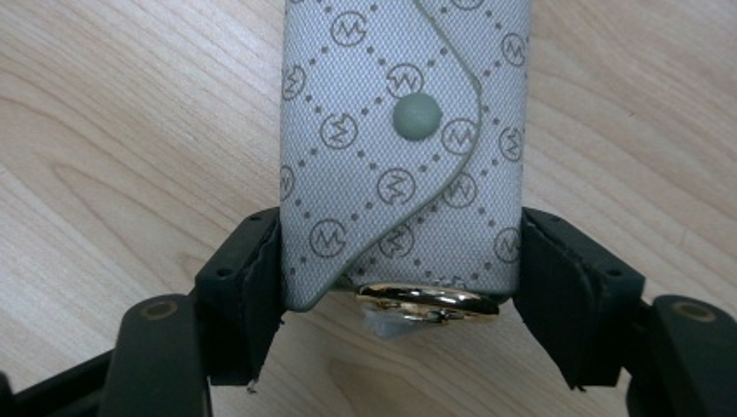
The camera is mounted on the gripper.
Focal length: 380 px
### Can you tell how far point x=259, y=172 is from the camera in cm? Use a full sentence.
Along the camera's viewing axis, point x=259, y=172 is 12.2 cm out.

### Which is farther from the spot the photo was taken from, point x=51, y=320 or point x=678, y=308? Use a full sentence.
Comparing point x=51, y=320 with point x=678, y=308, the object at greater depth is point x=51, y=320.

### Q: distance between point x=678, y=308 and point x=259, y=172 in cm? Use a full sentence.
A straight line from point x=678, y=308 to point x=259, y=172 would be 10.9 cm long.

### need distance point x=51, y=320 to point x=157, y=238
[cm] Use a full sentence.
Going straight from point x=51, y=320 to point x=157, y=238 covers 4.2 cm.

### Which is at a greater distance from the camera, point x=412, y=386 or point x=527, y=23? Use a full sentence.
Looking at point x=412, y=386 and point x=527, y=23, the one further back is point x=412, y=386.

